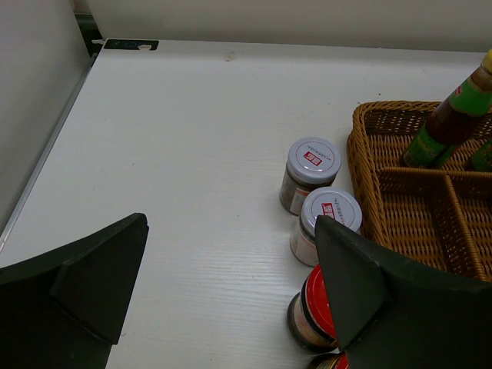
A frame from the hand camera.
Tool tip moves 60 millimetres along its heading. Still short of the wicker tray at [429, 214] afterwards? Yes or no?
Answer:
yes
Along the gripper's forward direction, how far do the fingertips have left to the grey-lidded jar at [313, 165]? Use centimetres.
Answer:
15 centimetres
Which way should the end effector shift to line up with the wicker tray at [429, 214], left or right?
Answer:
right
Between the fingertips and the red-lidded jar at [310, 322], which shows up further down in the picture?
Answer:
the red-lidded jar at [310, 322]
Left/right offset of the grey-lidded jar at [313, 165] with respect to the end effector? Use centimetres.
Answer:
right by 9 centimetres
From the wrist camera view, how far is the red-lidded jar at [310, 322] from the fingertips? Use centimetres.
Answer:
14 centimetres
